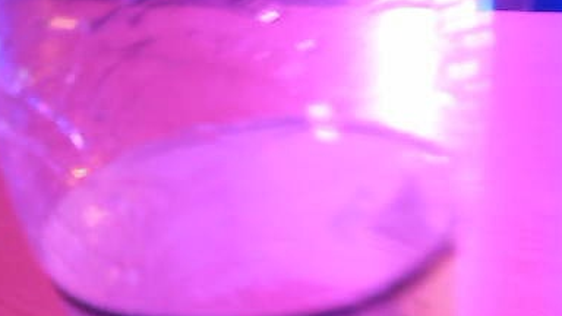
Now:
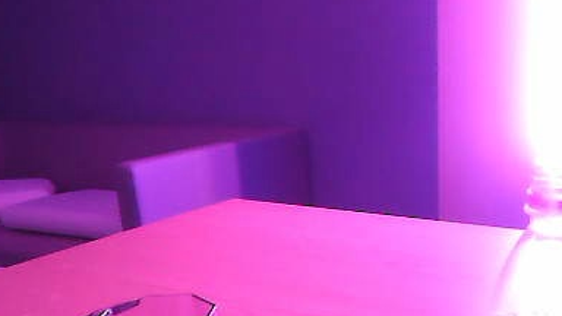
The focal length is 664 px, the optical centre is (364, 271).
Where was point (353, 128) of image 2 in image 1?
out of view
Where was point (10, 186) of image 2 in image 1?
out of view
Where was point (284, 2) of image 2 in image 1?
out of view
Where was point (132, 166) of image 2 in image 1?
out of view
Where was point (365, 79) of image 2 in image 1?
out of view
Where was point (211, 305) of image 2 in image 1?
out of view
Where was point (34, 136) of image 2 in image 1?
out of view
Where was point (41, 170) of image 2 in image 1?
out of view
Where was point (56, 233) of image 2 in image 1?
out of view
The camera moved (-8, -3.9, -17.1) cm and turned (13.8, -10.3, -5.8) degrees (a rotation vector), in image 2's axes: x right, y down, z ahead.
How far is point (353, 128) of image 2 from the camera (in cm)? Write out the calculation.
Same point in image 1: out of view, so can't triangulate
Depth ~ 237.7 cm
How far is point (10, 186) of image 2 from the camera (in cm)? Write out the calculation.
Same point in image 1: out of view, so can't triangulate
Depth ~ 282.1 cm
